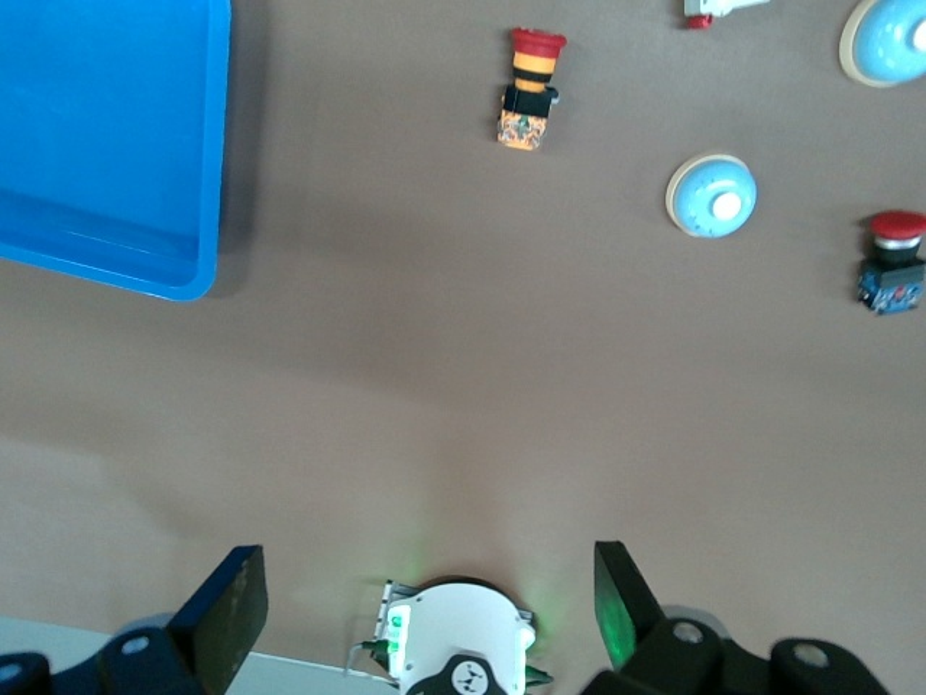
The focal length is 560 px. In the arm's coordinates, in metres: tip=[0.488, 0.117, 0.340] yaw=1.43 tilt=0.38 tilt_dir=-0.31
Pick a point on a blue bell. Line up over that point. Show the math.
Blue bell: pixel (883, 47)
Going straight down, the gripper lands at: (475, 227)
Gap right in the picture ≈ 0.272 m
Gap up in the picture ≈ 0.132 m
Picture right, in the arm's axes = (cos(yaw), sin(yaw)) = (cos(1.43), sin(1.43)) = (0.140, 0.990)
Picture up, in the arm's axes = (-sin(yaw), cos(yaw)) = (-0.990, 0.140)
Move = gap right × picture right + gap up × picture up = 0.272 × (0.140, 0.990) + 0.132 × (-0.990, 0.140) = (-0.093, 0.288) m
New position = tip + move = (0.488, 0.117) + (-0.093, 0.288) = (0.395, 0.405) m
Length of the move = √((-0.093)² + 0.288²) = 0.303 m
Lined up to begin with (within 0.02 m)? 0.303 ≥ 0.02, so no
